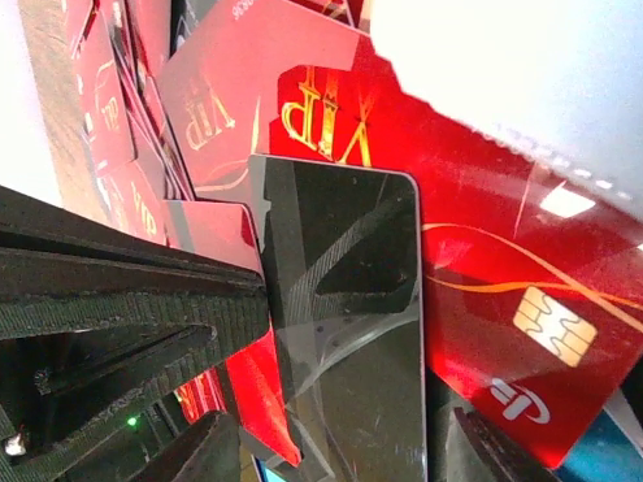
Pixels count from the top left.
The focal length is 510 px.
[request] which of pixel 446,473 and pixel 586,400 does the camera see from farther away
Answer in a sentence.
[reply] Pixel 446,473 is farther.
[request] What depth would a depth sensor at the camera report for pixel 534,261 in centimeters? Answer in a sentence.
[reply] Its depth is about 7.0 cm.
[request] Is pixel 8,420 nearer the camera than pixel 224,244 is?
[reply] Yes
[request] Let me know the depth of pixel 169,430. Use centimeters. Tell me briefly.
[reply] Close to 35.3 cm.
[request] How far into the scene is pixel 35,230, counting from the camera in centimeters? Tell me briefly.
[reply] Somewhere near 11.7 cm.
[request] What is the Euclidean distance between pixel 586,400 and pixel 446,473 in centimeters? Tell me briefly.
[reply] Looks like 3.9 cm.
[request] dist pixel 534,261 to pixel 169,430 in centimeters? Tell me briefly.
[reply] 34.1 cm or so.
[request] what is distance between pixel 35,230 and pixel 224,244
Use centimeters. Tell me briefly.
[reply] Straight line: 4.9 cm.
